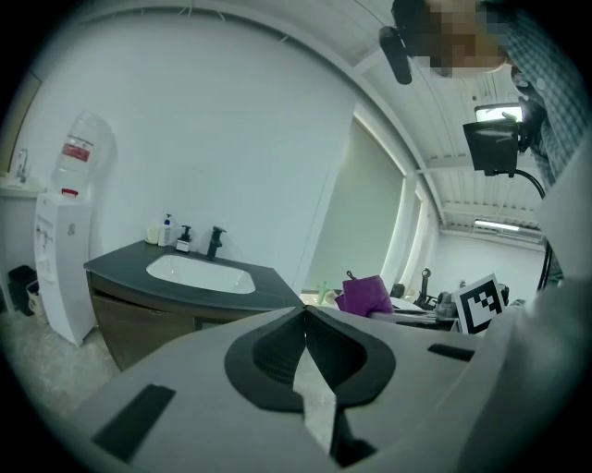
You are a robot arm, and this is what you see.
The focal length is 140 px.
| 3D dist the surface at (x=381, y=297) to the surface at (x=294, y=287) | 0.981 metres |
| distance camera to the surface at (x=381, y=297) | 0.193 metres |
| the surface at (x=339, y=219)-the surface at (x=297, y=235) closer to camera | the surface at (x=297, y=235) |
